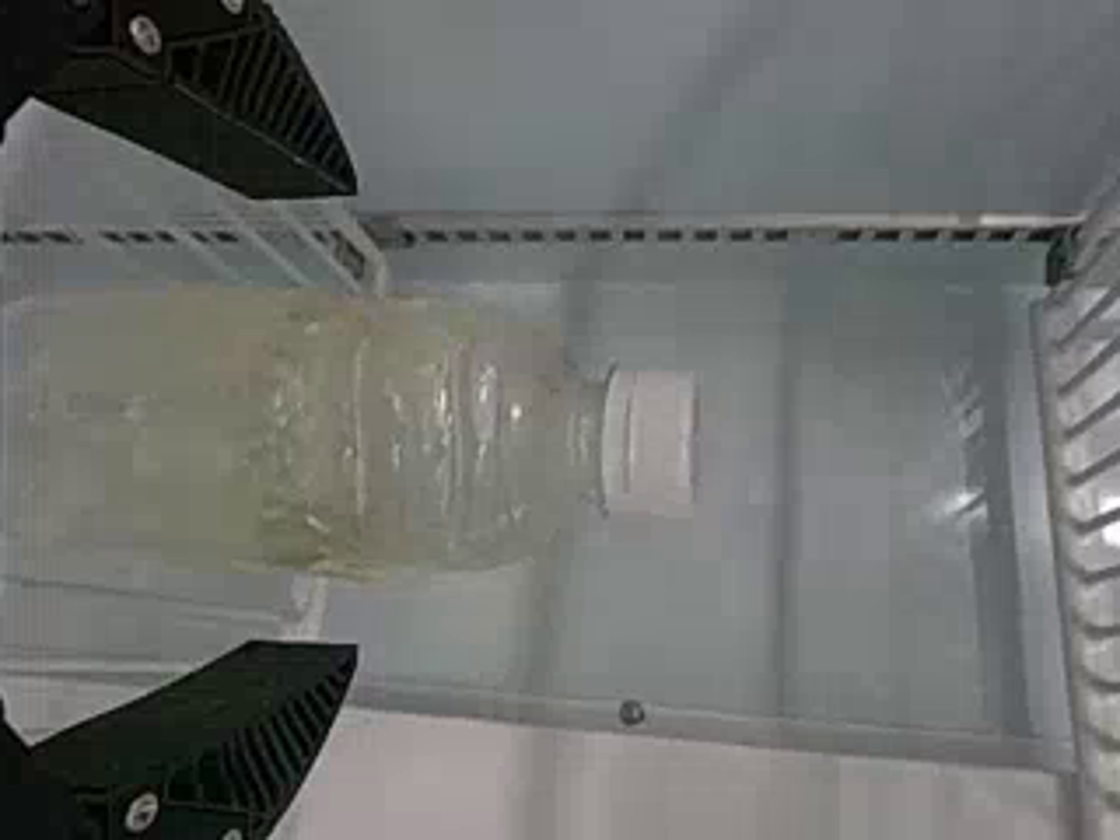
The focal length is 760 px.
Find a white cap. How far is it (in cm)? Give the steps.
Position in the image: (652, 393)
Opposite edges: (649, 372), (649, 512)
Size in the image = 512 - 372 = 140 px
Real size: about 2.8 cm
Distance = focal length * real size / size in the image = 760 * 2.8 / 140 = 15.2 cm
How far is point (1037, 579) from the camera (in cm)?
28.6
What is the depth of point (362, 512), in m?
0.14
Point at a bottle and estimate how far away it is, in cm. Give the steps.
Position in the image: (253, 428)
Opposite edges: (341, 575), (353, 299)
Size in the image = sqrt((353 - 341)^2 + (575 - 299)^2) = 276 px
Real size: about 5.4 cm
Distance = focal length * real size / size in the image = 760 * 5.4 / 276 = 14.9 cm
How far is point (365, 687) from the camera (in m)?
0.30
